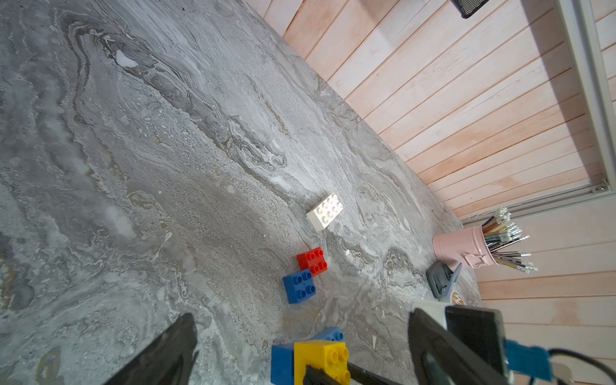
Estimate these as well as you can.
If an ultrasonic sensor beside the lens pinged both, which echo would return first: the small square yellow plastic brick at (x=323, y=355) or the blue brick at (x=300, y=287)?

the small square yellow plastic brick

A robot must reject the incorrect claim about distance to the camera. Which does it reject: the small square yellow plastic brick at (x=323, y=355) is nearer or the blue brick at (x=300, y=287) is nearer?

the blue brick is nearer

